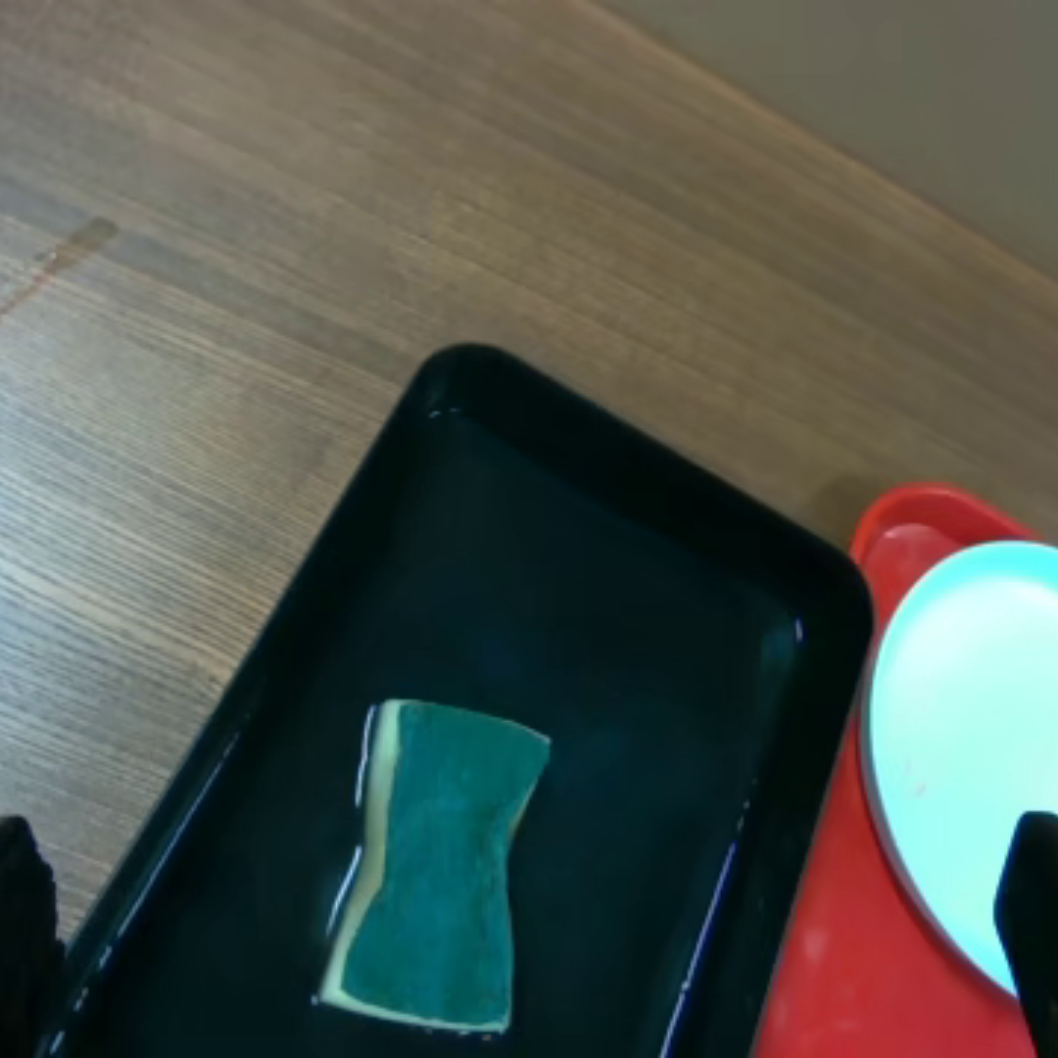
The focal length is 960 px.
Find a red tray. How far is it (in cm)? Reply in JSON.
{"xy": [883, 997], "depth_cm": 33.7}
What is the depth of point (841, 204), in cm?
47.4
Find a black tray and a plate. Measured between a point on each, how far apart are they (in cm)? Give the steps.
Black tray: at (548, 583), depth ≈ 35.0 cm
Plate: at (1044, 709), depth ≈ 39.8 cm
Difference in the image plane ≈ 21.7 cm
Depth difference = 39.8 - 35.0 = 4.8 cm
Total distance = √(difference in the image plane² + depth difference²) = √(21.7² + 4.8²) = 22.2 cm
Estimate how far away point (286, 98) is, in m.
0.40
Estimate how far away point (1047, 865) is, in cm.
8.7
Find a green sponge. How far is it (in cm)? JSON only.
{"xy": [418, 971], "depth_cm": 26.9}
